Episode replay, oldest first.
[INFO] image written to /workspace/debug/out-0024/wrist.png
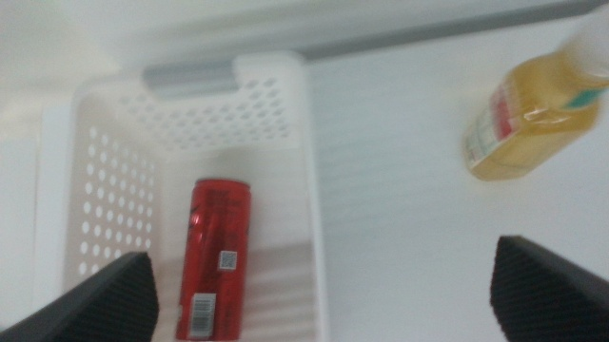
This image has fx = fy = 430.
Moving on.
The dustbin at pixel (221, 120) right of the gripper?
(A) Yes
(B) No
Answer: (B)
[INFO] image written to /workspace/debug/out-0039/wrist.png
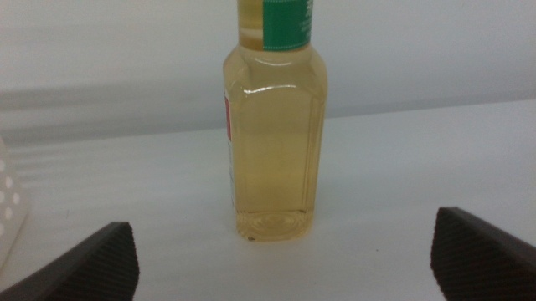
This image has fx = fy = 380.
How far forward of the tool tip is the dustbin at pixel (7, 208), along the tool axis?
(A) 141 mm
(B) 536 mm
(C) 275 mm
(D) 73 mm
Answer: (A)
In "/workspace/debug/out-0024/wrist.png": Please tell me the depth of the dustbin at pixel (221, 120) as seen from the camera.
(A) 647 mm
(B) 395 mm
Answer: (B)
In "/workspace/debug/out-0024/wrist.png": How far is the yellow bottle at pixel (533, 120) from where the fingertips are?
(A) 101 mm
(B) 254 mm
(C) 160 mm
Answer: (B)
